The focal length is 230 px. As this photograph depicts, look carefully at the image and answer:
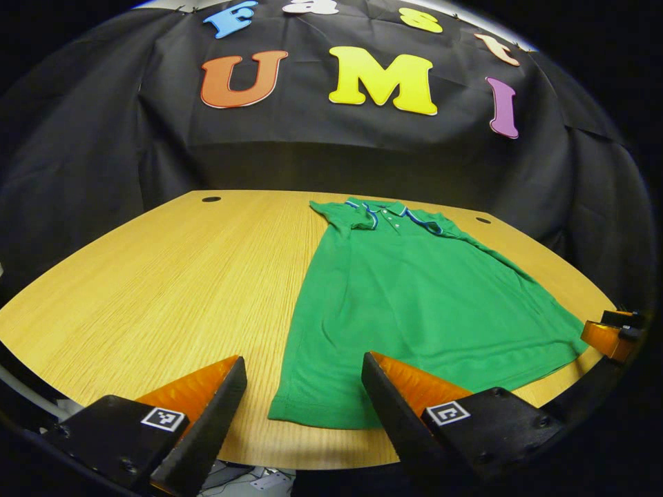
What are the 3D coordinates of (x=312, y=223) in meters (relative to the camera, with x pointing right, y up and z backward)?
(-0.037, 0.055, -0.431)

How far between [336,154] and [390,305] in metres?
0.582

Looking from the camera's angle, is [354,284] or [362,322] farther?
[354,284]

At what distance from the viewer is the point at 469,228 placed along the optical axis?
50.8 cm

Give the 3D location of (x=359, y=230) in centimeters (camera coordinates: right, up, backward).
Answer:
(5.3, 3.7, -41.2)

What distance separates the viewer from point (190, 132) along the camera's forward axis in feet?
1.806

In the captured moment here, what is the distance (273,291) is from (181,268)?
0.138m

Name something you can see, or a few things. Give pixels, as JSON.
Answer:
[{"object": "wrinkled black cloth wall", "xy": [93, 138]}]

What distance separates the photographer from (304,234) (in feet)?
1.246

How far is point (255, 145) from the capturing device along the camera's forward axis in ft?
2.011

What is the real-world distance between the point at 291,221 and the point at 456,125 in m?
0.678

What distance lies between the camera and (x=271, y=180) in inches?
26.96

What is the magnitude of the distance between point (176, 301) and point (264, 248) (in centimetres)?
16.1

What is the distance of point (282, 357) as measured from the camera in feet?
0.504

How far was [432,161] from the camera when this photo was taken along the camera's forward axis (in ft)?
2.114

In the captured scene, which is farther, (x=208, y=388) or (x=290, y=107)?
(x=290, y=107)

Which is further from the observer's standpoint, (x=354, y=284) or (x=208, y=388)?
(x=354, y=284)

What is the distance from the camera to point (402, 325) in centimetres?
20.0
